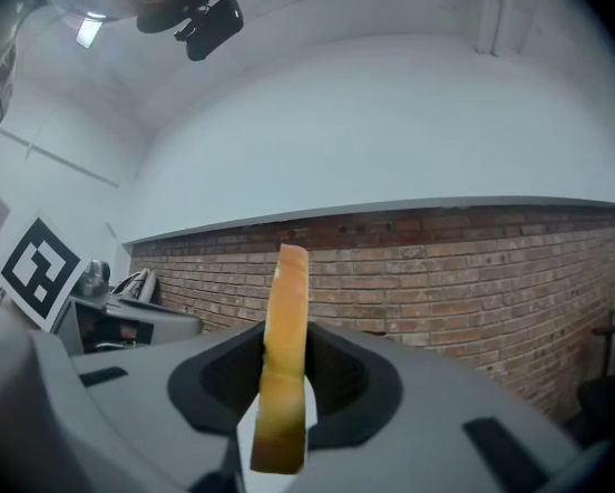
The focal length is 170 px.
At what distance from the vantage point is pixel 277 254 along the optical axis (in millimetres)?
805

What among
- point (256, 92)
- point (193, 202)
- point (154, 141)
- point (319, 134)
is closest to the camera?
point (319, 134)

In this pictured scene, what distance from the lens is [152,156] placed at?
1390 mm

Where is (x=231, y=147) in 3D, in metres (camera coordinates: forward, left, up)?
(0.883, 0.461, 0.607)

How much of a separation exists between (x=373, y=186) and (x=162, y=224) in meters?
1.361

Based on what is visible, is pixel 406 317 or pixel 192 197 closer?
pixel 406 317

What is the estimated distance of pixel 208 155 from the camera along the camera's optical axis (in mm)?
943

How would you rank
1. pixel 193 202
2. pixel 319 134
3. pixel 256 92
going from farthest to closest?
pixel 256 92
pixel 193 202
pixel 319 134

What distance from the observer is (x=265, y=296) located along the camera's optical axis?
780 millimetres

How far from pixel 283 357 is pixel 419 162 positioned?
0.762 metres

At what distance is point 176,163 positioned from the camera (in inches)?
42.98

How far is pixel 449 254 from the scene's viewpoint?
1.913 ft

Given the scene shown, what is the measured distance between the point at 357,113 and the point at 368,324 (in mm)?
954

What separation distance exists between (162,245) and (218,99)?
4.689 feet

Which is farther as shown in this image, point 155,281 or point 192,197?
point 155,281

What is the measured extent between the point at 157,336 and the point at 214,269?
90.2 centimetres

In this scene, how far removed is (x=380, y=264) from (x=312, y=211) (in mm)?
352

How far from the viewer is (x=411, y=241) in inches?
25.24

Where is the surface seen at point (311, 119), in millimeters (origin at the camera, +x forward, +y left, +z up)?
(746, -29, 650)

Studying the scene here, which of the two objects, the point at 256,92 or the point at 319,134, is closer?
the point at 319,134

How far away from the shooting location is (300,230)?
2.610ft

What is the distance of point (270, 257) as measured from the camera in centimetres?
81.5

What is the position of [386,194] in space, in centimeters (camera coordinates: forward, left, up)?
(57.4, -28.7, 18.7)
